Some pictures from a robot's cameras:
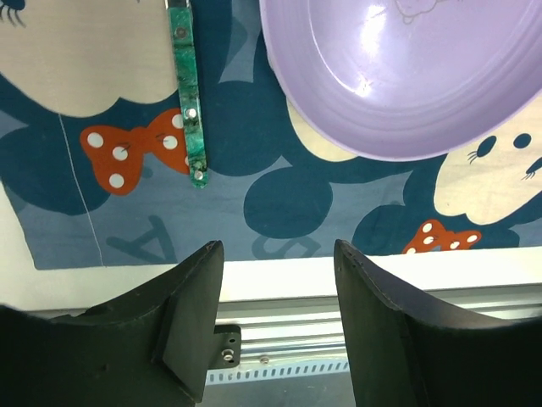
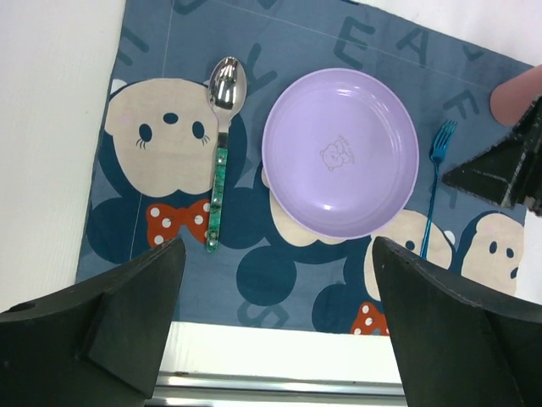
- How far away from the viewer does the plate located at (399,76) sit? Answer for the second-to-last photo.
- Looks like 216 mm.
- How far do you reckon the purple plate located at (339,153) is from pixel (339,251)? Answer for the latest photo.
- Close to 122 mm.
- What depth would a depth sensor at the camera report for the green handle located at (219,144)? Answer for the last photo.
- Looks like 368 mm.
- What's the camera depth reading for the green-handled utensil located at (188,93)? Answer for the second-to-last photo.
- The camera is 199 mm from the green-handled utensil located at (188,93).
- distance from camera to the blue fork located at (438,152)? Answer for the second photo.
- The blue fork located at (438,152) sits about 441 mm away.
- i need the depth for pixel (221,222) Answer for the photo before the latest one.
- Roughly 268 mm from the viewpoint.
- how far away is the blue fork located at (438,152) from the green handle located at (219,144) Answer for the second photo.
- Straight line: 291 mm.
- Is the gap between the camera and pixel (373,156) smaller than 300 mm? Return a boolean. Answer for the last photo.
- False
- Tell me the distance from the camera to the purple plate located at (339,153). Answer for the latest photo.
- Looks like 407 mm.
